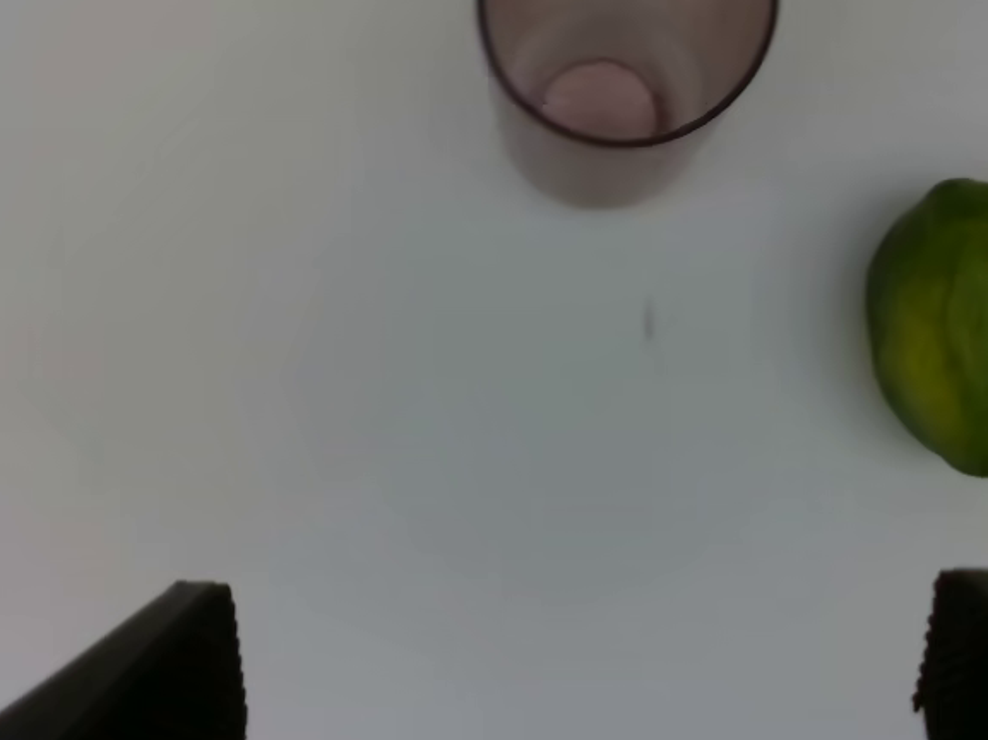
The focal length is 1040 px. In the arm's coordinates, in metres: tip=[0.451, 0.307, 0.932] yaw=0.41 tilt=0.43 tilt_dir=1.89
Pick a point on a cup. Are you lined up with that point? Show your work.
Cup: pixel (627, 69)
Going straight down, the gripper lands at: (534, 472)
Error right in the image ≈ 0.030 m
Error up in the image ≈ 0.130 m
Image right, in the arm's axes = (cos(yaw), sin(yaw)) = (cos(0.41), sin(0.41)) = (0.917, 0.399)
Image up, in the arm's axes = (-sin(yaw), cos(yaw)) = (-0.399, 0.917)
Move = error right × image right + error up × image up = 0.030 × (0.917, 0.399) + 0.130 × (-0.399, 0.917) = (-0.024, 0.131) m
New position = tip + move = (0.451, 0.307) + (-0.024, 0.131) = (0.427, 0.438) m
Length of the move = √((-0.024)² + 0.131²) = 0.133 m
Lined up (within 0.02 m)? 0.133 ≥ 0.02, so no
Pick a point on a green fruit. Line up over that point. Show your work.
Green fruit: pixel (980, 326)
Going straight down, the gripper lands at: (534, 472)
Error right in the image ≈ 0.116 m
Error up in the image ≈ 0.042 m
Image right, in the arm's axes = (cos(yaw), sin(yaw)) = (cos(0.41), sin(0.41)) = (0.917, 0.399)
Image up, in the arm's axes = (-sin(yaw), cos(yaw)) = (-0.399, 0.917)
Move = error right × image right + error up × image up = 0.116 × (0.917, 0.399) + 0.042 × (-0.399, 0.917) = (0.090, 0.085) m
New position = tip + move = (0.451, 0.307) + (0.090, 0.085) = (0.541, 0.392) m
Length of the move = √(0.090² + 0.085²) = 0.124 m
Lined up before moving (within 0.02 m)? 0.124 ≥ 0.02, so no
